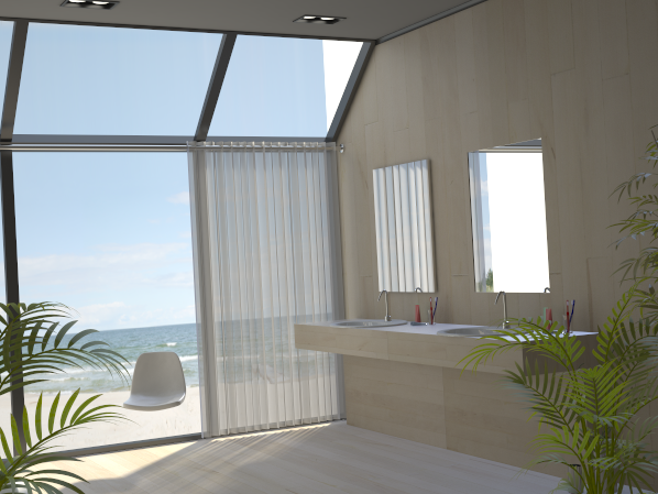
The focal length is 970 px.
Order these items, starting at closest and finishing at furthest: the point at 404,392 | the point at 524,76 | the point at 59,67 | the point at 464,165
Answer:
the point at 524,76, the point at 464,165, the point at 404,392, the point at 59,67

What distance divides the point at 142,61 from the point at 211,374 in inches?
440

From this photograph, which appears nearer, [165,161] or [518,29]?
[518,29]

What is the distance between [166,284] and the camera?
16.9 meters

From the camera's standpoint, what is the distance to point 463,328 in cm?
578

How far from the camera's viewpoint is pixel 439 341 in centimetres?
554

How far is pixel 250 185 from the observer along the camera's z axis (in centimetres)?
701

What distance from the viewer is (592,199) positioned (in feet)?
17.2

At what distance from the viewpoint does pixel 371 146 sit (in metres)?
7.04

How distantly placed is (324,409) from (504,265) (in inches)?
80.6

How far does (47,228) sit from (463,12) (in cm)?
1174

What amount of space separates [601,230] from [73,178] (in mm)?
12754

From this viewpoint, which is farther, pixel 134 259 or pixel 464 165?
pixel 134 259

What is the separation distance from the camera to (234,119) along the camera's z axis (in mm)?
17270

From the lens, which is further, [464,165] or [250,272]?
[250,272]

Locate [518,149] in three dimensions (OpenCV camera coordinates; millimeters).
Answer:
(1087, -564, 5710)

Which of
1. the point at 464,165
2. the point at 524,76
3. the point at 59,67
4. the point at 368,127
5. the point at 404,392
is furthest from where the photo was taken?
the point at 59,67

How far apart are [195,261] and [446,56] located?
2.18 metres

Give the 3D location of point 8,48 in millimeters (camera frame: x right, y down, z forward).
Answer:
(-5435, -3362, 16157)

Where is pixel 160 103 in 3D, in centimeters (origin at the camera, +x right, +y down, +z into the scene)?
(-297, -252, 1696)

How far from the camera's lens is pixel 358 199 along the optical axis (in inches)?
284

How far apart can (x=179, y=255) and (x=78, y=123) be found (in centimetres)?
288

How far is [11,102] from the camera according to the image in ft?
19.8
